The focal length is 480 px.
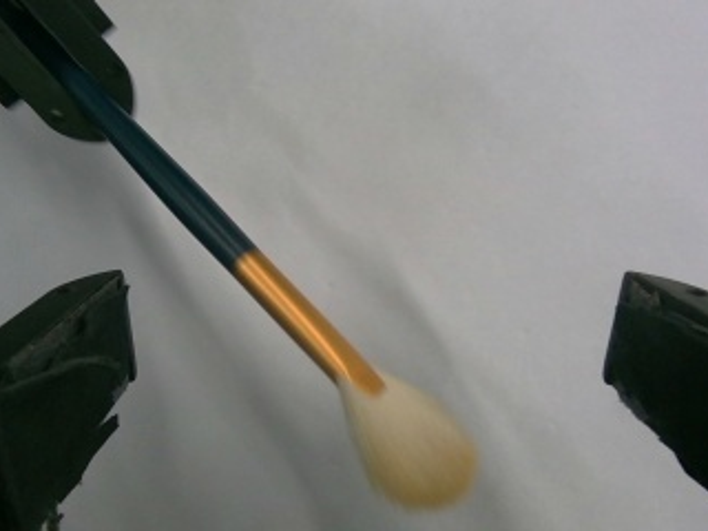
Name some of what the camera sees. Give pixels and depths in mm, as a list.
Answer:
- brush [297,321]: 104 mm

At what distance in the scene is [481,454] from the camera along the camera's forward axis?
0.152 m

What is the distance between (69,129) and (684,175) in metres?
0.199

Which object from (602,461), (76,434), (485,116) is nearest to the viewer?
(76,434)

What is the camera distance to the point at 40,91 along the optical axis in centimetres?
10.5

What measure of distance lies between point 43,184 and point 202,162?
0.197 ft

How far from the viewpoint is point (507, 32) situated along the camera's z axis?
19.4 cm

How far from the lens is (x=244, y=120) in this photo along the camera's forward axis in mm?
180

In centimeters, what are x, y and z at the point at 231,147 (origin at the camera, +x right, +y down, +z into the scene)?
(-4.6, -4.4, 17.7)

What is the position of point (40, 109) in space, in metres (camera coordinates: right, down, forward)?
(-0.073, -0.036, 0.106)

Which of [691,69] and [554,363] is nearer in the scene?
[554,363]

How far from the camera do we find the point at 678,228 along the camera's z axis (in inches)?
6.85

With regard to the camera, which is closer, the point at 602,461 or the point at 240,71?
the point at 602,461

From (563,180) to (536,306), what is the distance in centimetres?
4.8

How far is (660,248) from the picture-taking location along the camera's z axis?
0.564 ft

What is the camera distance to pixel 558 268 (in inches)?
6.64

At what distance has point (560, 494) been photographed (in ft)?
0.491
